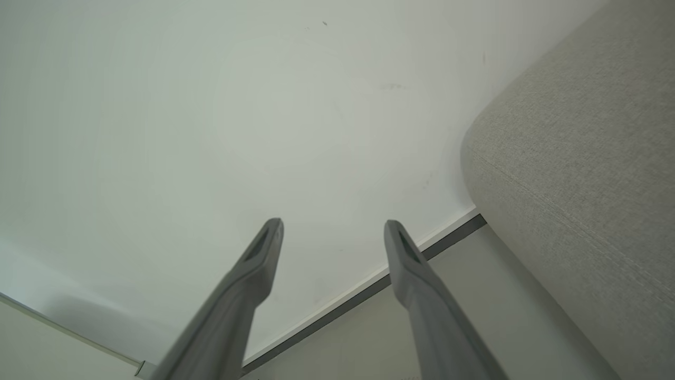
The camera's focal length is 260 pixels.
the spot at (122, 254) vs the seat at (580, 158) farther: The spot at (122, 254)
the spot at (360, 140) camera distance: 0.556 meters
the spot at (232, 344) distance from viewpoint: 0.065 meters
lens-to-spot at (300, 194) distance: 0.624 meters
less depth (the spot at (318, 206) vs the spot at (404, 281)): The spot at (404, 281)
